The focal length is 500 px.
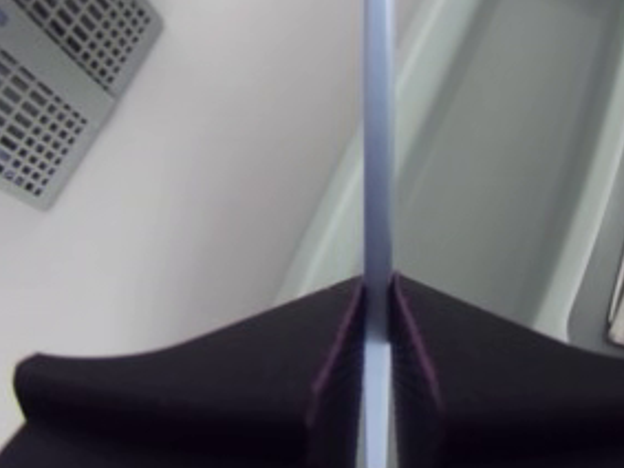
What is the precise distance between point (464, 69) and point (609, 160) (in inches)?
3.83

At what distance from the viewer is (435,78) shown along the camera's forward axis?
0.20 metres

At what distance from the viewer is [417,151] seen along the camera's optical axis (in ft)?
0.70

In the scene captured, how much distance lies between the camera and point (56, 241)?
0.27m

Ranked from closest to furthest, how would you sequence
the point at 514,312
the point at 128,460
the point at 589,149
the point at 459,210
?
the point at 128,460 < the point at 589,149 < the point at 514,312 < the point at 459,210

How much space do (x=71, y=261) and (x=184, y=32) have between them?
0.15m

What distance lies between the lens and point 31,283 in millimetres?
268

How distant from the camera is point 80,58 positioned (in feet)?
0.79

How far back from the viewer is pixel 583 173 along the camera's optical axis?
6.00 inches

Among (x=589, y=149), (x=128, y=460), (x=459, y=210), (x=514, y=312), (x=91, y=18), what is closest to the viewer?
(x=128, y=460)

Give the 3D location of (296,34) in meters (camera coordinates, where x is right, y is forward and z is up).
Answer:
(-0.010, 0.260, 0.108)

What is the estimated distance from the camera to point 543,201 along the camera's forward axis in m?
0.20

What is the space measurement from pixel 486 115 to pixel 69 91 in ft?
0.71

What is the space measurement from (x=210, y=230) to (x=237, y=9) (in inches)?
5.34

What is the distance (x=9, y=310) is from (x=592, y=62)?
0.35m

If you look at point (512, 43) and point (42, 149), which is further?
point (42, 149)

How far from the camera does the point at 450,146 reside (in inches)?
8.49

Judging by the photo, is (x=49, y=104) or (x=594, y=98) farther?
(x=49, y=104)

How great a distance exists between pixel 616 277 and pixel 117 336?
0.769 ft

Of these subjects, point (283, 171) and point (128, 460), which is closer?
point (128, 460)

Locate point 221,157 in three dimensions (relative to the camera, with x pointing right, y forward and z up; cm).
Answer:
(-4.6, 25.1, 3.8)

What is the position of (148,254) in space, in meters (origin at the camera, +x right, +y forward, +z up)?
(-0.084, 0.249, -0.013)

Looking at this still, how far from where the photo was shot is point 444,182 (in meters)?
0.21
